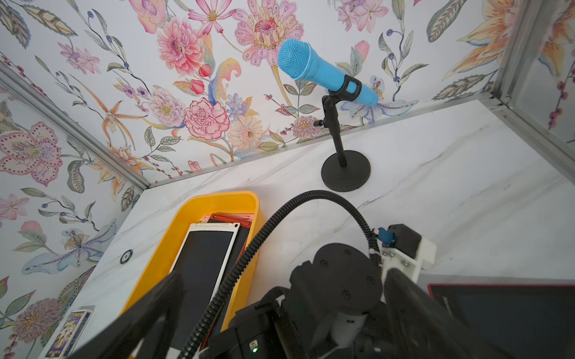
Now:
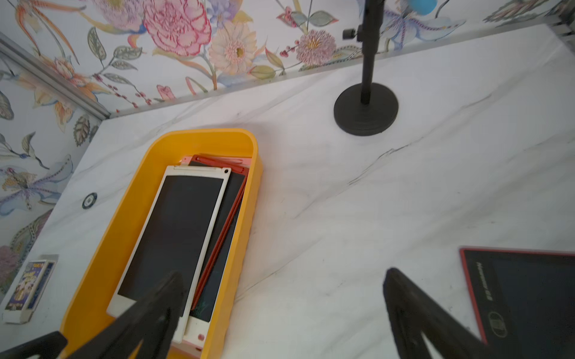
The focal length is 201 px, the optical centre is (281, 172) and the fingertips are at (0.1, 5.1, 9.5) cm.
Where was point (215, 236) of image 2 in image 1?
[224, 279]
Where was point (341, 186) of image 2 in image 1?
[328, 234]
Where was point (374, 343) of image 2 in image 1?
out of view
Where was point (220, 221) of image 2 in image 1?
[229, 267]
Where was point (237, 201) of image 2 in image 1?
[243, 249]
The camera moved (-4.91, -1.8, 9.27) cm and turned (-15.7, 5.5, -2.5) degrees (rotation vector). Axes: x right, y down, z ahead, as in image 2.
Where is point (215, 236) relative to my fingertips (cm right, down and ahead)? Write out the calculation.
Same point in image 1: (224, 279)
Lens distortion: small, but non-square pixels can throw off triangulation
Depth by eye ≈ 33.2 cm
Right of the camera ≈ -10.9 cm
Down from the camera ≈ 9.8 cm
From the fingertips = (right, down, depth) - fingertips = (-10.9, 9.8, 33.2) - (0.1, 5.1, 9.5) = (-11.0, 4.7, 23.7) cm
If I closed now, would that point be between the fingertips? no
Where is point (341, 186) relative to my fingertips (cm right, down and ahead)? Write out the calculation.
Same point in image 1: (328, 234)
Lens distortion: small
Corrected for the turn = (328, 234) rotated by (15.7, -5.5, 2.5) degrees = (305, 178)
Shift in x = 305 - 341 = -36 px
Pixels from centre = 305 - 281 = 24 px
Depth = (focal length * move right - pixels from centre * move ahead) / shift = (201 * (-4.91) - 24 * 9.27) / (-36) = (-986.91 - 222.48) / (-36) = -1209.39 / (-36) = 33.6 cm
Right of the camera ≈ 10.1 cm
Down from the camera ≈ 2.1 cm
From the fingertips = (right, down, depth) - fingertips = (10.1, 2.1, 33.6) - (0.1, 5.1, 9.5) = (10.0, -3.0, 24.1) cm
If I closed now, would that point be between the fingertips? no
